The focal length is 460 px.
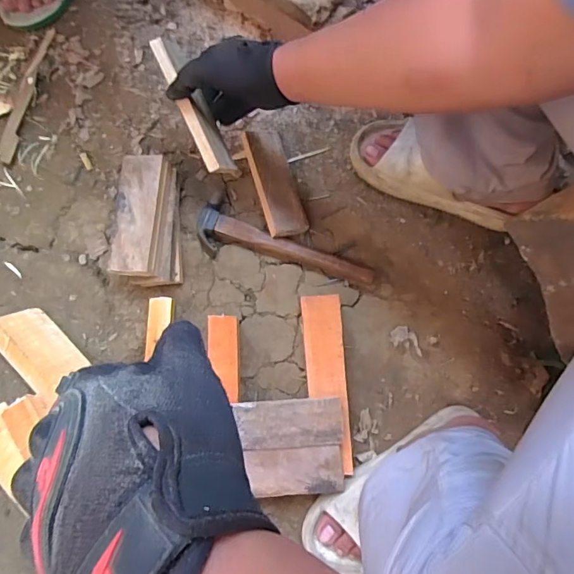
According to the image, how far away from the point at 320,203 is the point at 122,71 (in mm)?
412

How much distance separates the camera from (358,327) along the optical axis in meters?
0.688

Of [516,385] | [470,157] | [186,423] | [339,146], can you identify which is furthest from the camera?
[339,146]

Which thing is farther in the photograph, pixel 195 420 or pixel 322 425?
pixel 322 425

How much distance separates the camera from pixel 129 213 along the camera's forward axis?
651 millimetres

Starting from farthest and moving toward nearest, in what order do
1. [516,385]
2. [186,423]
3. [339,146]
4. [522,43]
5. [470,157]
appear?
[339,146] → [516,385] → [470,157] → [522,43] → [186,423]

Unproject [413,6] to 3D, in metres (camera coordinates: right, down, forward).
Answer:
(0.101, -0.223, 0.365)

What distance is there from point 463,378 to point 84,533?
0.630 m

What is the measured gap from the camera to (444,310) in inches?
27.53

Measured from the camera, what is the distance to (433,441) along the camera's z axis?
538mm

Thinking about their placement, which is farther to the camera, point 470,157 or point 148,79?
point 148,79

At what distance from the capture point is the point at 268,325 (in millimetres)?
689

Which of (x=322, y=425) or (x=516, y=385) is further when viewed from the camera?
(x=516, y=385)

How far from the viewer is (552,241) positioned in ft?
1.957

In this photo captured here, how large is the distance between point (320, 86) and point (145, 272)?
345 millimetres

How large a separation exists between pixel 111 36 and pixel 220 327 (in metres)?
0.557

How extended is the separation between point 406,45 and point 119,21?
0.641m

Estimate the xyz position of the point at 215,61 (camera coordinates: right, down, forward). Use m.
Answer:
(-0.081, -0.256, 0.521)

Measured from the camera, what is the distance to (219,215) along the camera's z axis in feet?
2.294

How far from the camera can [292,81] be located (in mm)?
487

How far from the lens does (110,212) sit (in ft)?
2.394

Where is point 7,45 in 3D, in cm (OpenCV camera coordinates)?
(-47.4, -41.0, 78.0)

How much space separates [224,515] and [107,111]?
2.579 ft
